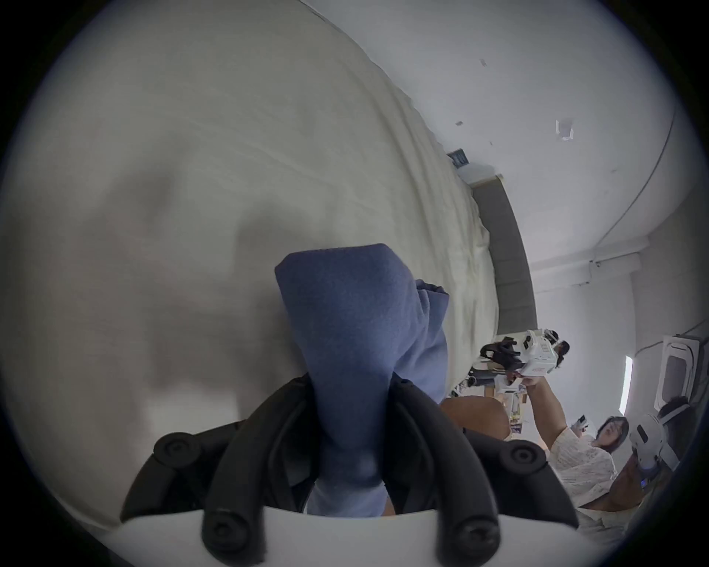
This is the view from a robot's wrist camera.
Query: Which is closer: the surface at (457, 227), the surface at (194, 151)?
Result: surface at (194, 151)
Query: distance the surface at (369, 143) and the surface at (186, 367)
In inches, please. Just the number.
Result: 12.2
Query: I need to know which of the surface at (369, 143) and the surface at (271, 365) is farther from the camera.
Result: surface at (369, 143)
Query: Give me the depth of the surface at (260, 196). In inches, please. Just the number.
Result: 4.8
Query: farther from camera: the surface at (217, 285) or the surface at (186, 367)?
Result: surface at (217, 285)
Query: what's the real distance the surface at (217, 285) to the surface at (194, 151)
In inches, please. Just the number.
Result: 3.4
